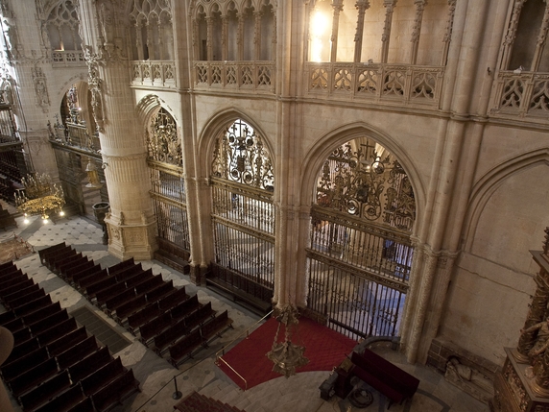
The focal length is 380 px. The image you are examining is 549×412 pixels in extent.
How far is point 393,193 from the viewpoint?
9142mm

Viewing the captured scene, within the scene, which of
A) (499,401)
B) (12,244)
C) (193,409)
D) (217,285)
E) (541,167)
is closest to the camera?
(499,401)

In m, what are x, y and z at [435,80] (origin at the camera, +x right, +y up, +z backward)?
(3.21, 2.51, -7.55)

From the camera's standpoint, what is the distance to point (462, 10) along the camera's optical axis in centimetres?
691

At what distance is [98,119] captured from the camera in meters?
14.2

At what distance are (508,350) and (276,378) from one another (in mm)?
5986

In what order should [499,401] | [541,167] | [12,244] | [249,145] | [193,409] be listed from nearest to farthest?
[499,401] < [541,167] < [193,409] < [249,145] < [12,244]

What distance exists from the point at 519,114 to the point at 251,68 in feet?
21.6

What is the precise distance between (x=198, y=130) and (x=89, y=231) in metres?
10.1

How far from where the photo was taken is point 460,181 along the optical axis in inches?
306

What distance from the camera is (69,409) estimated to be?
844cm

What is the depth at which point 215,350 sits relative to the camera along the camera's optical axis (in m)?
11.3

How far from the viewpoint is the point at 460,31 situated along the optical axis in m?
6.96

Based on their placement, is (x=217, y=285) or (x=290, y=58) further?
(x=217, y=285)

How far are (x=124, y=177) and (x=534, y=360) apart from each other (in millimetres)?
14010

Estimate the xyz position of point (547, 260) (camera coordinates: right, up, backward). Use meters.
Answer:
(3.42, -0.69, -4.73)

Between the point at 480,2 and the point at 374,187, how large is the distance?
14.6 ft

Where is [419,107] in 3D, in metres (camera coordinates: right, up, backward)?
(3.02, 2.05, -7.84)

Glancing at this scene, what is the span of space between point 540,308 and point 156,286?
11323mm

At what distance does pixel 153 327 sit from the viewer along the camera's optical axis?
1140 centimetres

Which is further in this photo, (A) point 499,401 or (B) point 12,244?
(B) point 12,244

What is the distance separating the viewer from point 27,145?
20.4 metres

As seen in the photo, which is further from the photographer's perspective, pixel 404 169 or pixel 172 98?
pixel 172 98
